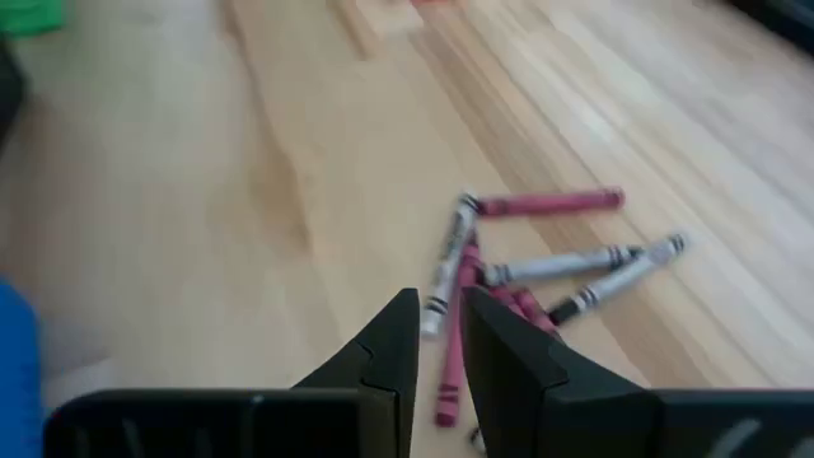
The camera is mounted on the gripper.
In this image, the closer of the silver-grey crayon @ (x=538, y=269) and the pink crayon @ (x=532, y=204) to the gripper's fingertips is the silver-grey crayon.
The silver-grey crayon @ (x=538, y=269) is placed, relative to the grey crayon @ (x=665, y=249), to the left in this shot.
